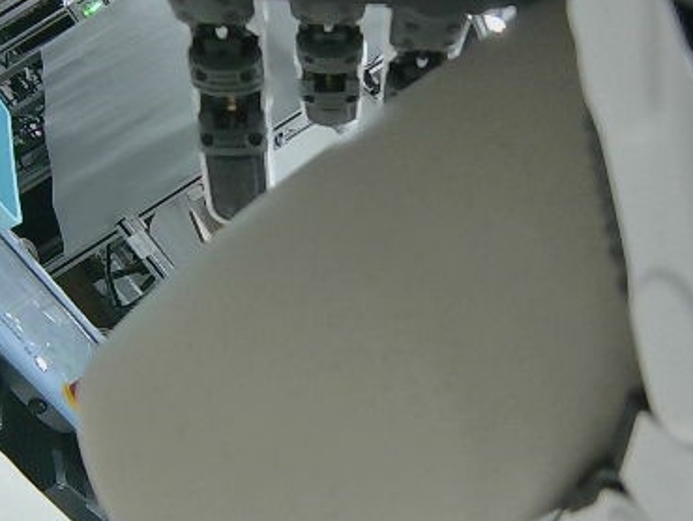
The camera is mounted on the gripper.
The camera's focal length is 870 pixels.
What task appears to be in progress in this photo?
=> A robotic hand handling an object
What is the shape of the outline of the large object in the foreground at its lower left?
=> Rounded and curved
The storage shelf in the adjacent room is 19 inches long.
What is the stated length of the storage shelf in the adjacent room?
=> 19 inches
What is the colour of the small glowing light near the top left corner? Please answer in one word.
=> Green
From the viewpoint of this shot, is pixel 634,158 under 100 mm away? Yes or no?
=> yes
